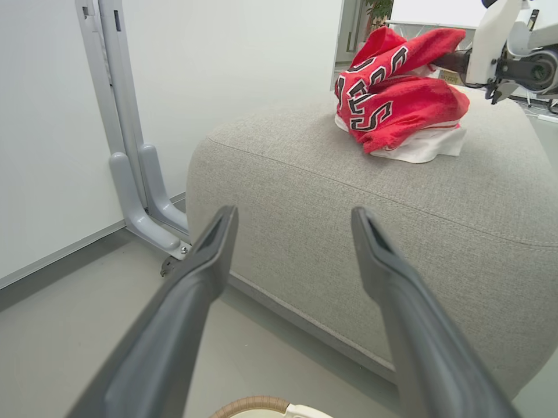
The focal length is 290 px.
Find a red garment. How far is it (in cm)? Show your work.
Position in the image: (390, 105)
Edges: (335, 92), (449, 86)
Span in pixels = sqrt((449 - 335)**2 + (92 - 86)**2) = 114 px
Real span ~ 14.3 cm
Depth = focal length * real span / span in pixels = 290 * 14.3 / 114 = 36.4 cm
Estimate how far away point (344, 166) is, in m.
0.361
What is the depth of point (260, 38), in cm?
85.0
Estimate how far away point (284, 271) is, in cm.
40.7
